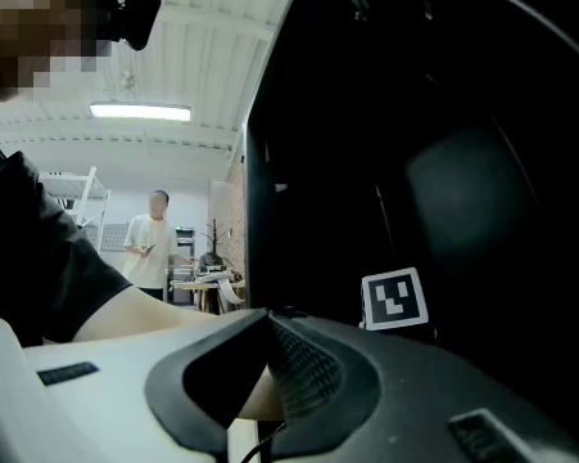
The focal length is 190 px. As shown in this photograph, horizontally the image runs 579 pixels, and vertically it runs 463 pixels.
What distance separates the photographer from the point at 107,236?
2.383 metres

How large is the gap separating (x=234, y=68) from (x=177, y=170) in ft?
5.578

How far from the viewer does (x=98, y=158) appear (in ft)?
6.438

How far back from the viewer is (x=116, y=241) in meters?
2.434

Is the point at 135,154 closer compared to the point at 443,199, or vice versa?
the point at 443,199

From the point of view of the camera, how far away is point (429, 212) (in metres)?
0.332

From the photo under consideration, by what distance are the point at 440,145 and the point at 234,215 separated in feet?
7.138

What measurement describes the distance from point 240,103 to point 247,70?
46.8 cm

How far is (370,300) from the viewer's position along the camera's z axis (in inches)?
8.15

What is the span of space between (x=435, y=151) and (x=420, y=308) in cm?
29.7

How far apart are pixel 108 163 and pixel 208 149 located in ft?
5.181

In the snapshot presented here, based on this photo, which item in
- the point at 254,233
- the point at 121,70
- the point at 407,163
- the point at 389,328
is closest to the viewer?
the point at 389,328

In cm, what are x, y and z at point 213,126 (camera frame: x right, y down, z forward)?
(-104.5, -146.7, 236.1)

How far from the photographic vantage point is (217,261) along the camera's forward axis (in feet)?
7.825

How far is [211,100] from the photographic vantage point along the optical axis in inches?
76.77

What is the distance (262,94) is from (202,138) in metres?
2.632

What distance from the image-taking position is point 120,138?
202.6 centimetres

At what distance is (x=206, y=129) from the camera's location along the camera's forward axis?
235.9 cm

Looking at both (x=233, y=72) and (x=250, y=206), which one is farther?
(x=233, y=72)

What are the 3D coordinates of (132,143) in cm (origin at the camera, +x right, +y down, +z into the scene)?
(-231.5, -128.9, 217.5)

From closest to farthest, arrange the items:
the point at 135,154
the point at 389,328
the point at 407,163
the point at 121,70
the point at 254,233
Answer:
the point at 389,328 < the point at 254,233 < the point at 407,163 < the point at 121,70 < the point at 135,154

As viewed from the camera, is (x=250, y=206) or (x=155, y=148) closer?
(x=250, y=206)

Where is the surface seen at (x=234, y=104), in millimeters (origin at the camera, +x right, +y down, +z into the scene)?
(-671, -1591, 2083)
